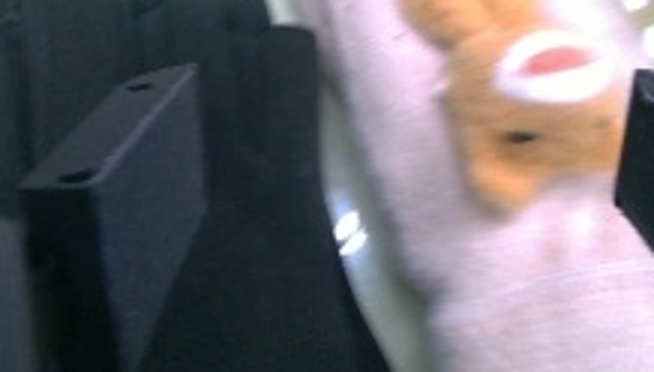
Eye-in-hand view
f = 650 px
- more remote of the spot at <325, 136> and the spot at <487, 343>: the spot at <325, 136>
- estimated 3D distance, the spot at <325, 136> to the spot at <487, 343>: 8 cm
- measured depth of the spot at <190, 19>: 20 cm
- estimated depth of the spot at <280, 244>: 18 cm
